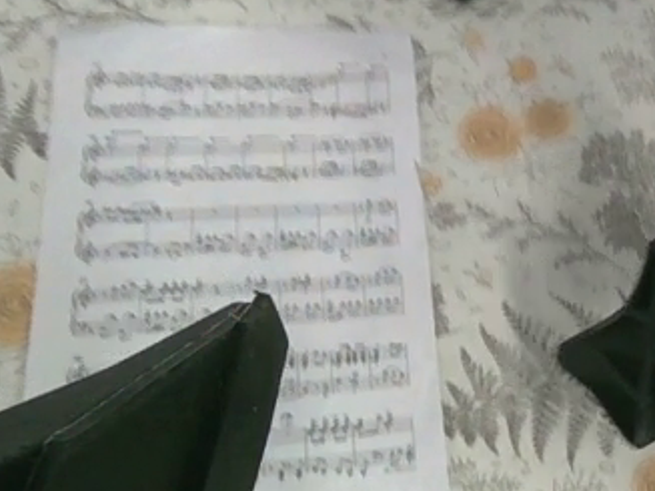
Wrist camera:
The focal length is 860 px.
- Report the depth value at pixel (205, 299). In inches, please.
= 20
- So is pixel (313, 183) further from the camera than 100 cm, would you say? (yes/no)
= no
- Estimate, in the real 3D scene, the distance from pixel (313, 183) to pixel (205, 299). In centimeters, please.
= 9
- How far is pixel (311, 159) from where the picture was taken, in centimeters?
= 53
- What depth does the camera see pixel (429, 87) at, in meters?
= 0.55
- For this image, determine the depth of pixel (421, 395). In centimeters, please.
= 48
